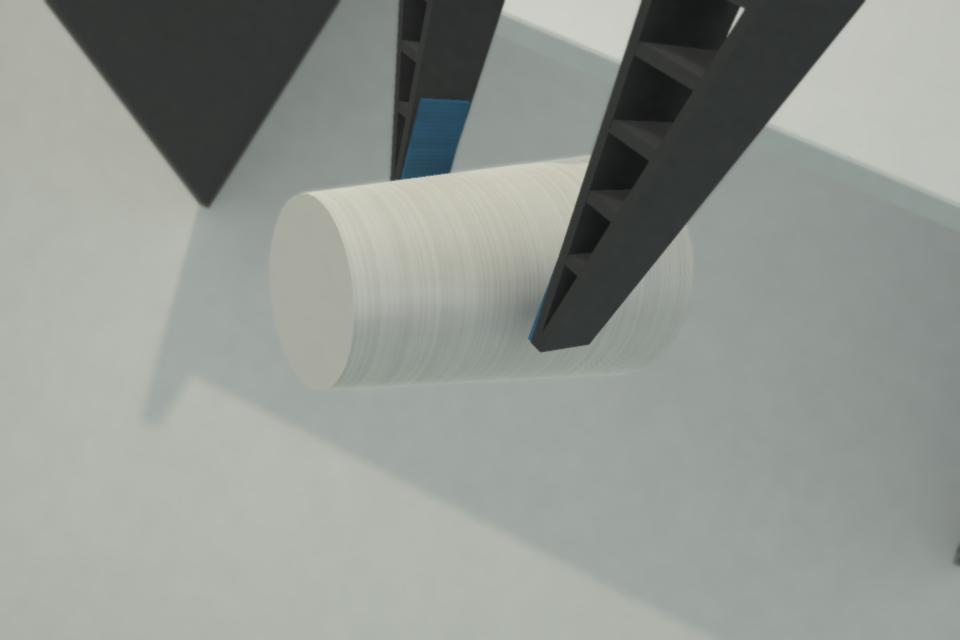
Q1. Measure the cup @ column 451, row 282 to pixel column 753, row 467, straight line. Give it in centimetres. Roughly is fine. Write numbers in words.
A1. one hundred twenty-seven centimetres

Q2. Distance of the cup @ column 451, row 282 from the lens, in centimetres? Roughly is fine. Write numbers in words.
A2. twenty-one centimetres

Q3. Check: pixel column 753, row 467 nearer than 300 centimetres to camera?
A3. yes

